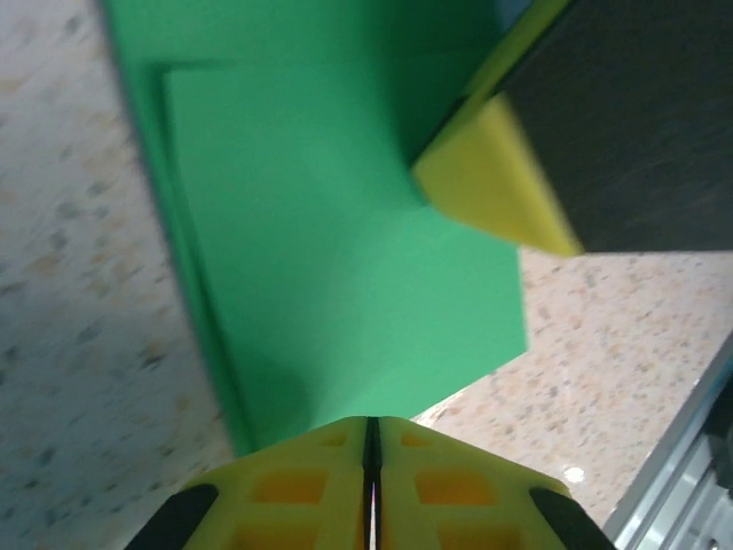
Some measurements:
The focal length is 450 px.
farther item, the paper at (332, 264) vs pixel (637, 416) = pixel (637, 416)
